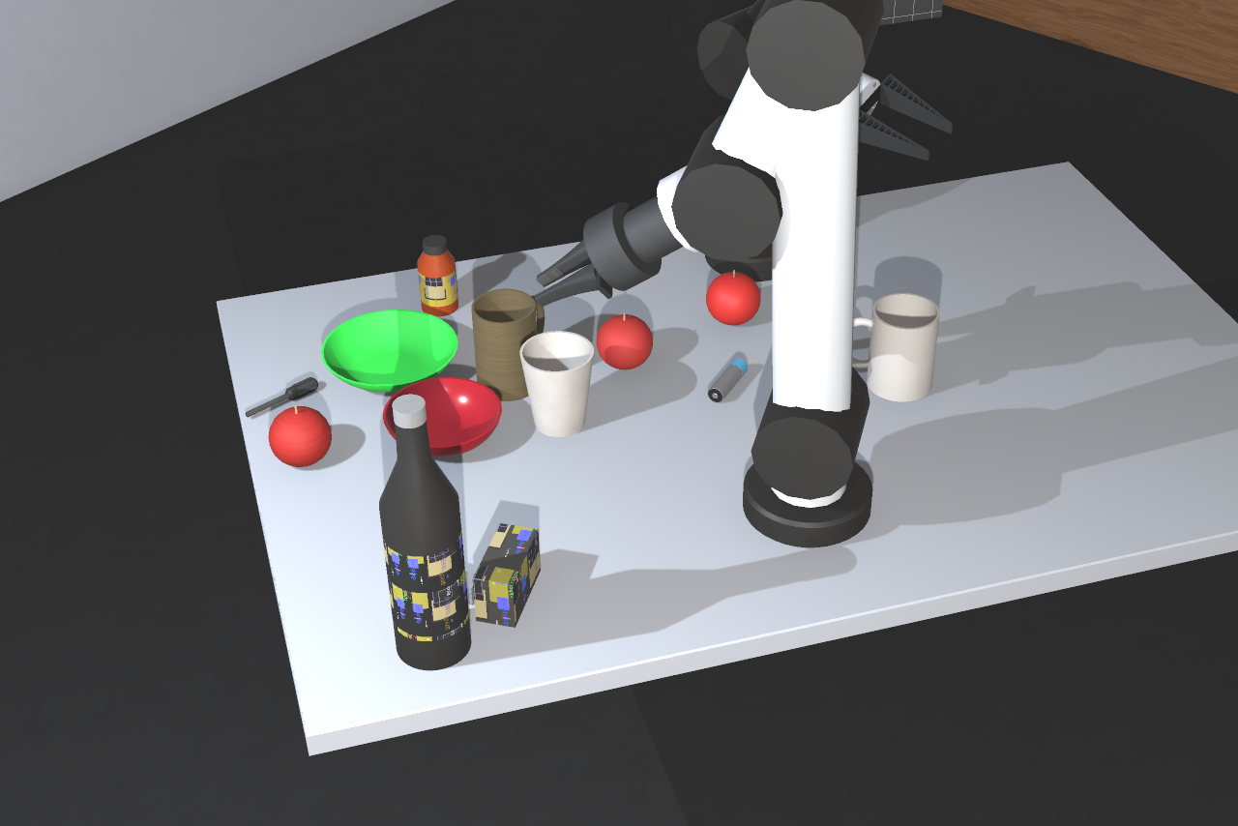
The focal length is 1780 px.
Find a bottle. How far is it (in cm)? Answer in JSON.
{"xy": [437, 278], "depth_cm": 225.1}
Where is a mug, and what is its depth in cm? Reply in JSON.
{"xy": [900, 346], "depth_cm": 207.6}
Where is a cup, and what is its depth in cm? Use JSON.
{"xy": [558, 380], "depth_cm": 201.3}
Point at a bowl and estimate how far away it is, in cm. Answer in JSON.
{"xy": [453, 413], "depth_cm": 210.5}
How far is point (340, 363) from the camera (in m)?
2.18
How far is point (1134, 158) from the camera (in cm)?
426.1
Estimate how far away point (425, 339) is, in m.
2.22
